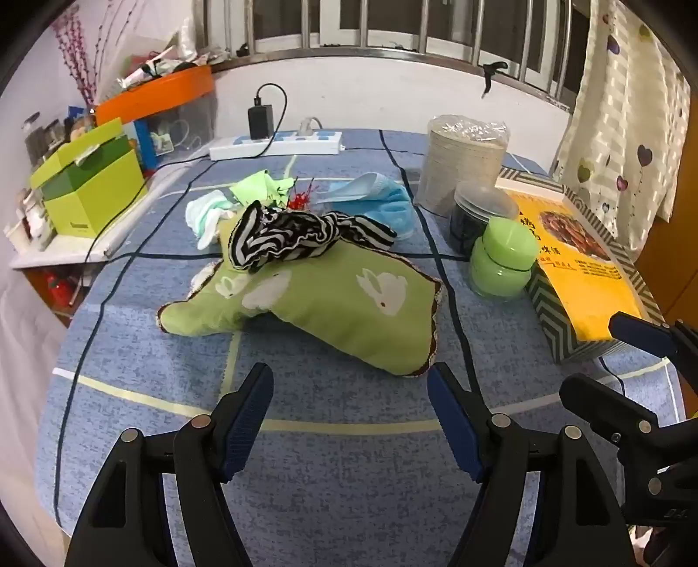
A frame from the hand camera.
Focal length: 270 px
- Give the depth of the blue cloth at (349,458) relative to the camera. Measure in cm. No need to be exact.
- 13cm
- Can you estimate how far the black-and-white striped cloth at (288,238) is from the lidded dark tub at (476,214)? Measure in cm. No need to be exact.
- 17cm
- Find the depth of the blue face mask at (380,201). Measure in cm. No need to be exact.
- 24cm
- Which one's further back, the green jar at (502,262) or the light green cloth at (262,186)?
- The light green cloth
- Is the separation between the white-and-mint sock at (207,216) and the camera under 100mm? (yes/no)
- No
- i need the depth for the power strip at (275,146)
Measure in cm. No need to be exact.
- 42cm
